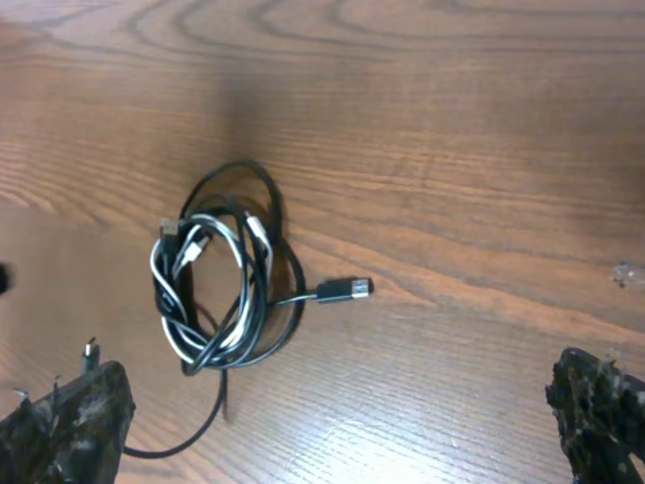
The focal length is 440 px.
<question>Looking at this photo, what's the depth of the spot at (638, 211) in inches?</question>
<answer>~10.1 inches</answer>
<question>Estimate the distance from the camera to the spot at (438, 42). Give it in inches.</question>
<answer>~13.5 inches</answer>
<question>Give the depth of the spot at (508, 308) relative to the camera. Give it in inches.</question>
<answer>~10.9 inches</answer>
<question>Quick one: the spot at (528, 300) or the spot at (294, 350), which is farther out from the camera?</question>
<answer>the spot at (294, 350)</answer>
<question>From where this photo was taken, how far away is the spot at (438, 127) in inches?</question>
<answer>~12.8 inches</answer>
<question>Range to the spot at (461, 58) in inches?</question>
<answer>~13.0 inches</answer>
